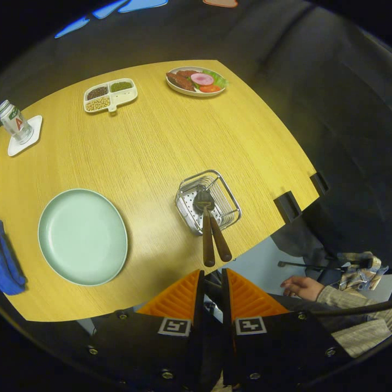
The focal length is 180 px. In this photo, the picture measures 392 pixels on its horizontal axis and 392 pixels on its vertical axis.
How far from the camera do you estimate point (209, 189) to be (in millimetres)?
361

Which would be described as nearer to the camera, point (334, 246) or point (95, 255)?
point (95, 255)

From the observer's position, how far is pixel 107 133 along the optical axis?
0.379 metres

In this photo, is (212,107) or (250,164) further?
(212,107)

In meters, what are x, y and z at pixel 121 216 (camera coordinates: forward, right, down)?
(0.329, -0.150, 0.046)

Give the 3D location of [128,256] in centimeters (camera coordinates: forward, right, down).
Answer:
(30.4, -13.3, 13.4)

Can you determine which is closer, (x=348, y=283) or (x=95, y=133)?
(x=95, y=133)

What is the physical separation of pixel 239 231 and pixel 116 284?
0.291 meters

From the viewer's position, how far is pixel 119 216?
0.983 feet

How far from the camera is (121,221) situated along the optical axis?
0.991 ft

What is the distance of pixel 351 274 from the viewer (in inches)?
25.51

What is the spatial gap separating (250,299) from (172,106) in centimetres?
53.0

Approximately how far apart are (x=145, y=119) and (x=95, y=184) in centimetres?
23.3

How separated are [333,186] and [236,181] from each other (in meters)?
0.656

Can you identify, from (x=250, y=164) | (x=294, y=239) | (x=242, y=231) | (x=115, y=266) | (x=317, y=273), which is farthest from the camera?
(x=294, y=239)

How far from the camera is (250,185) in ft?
1.344

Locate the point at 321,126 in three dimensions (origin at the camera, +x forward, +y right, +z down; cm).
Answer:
(55.1, 52.3, -35.4)

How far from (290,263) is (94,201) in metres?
1.365

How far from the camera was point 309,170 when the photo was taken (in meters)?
0.478

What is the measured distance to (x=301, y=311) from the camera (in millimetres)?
57

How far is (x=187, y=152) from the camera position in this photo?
1.331 ft

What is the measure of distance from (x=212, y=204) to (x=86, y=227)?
0.265 meters

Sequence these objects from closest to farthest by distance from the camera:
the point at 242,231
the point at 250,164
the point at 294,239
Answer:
the point at 242,231 → the point at 250,164 → the point at 294,239
